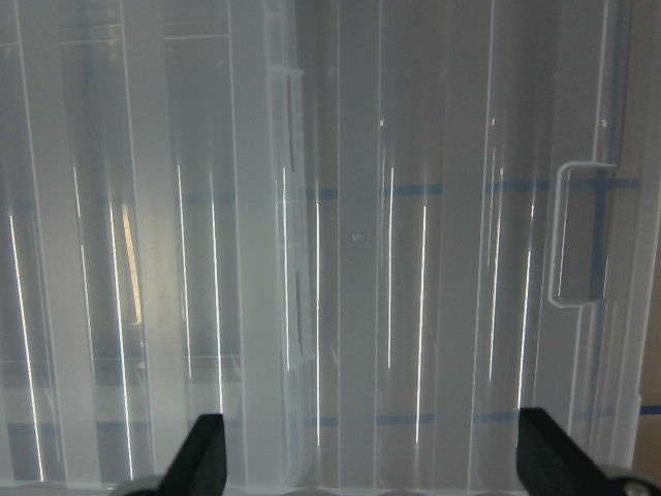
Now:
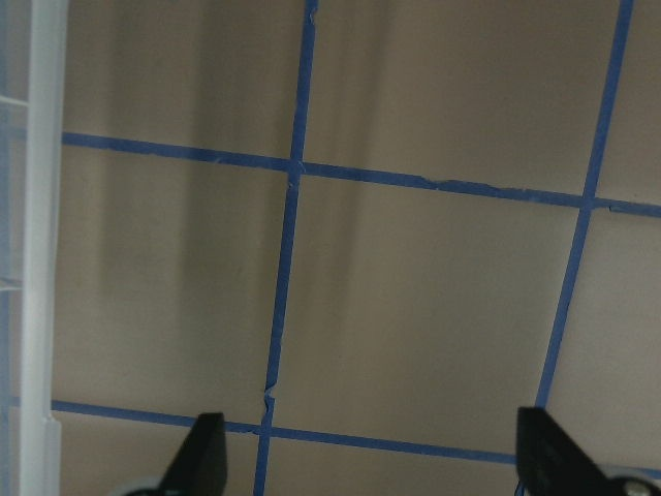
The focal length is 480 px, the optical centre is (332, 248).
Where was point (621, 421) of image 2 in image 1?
out of view
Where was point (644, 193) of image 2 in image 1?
out of view
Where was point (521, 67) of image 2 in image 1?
out of view
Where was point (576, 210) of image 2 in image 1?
out of view
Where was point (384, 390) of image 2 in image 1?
out of view
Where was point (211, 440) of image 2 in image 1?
on the gripper
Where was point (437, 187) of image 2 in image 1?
out of view
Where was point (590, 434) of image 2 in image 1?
out of view
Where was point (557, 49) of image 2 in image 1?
out of view
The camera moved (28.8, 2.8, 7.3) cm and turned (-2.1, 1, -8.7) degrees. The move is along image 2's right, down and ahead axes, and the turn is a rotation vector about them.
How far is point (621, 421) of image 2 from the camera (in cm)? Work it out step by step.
In image 1: out of view, so can't triangulate
Estimated depth ≈ 43.3 cm
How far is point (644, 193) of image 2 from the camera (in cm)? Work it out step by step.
In image 1: out of view, so can't triangulate
Estimated depth ≈ 38.9 cm
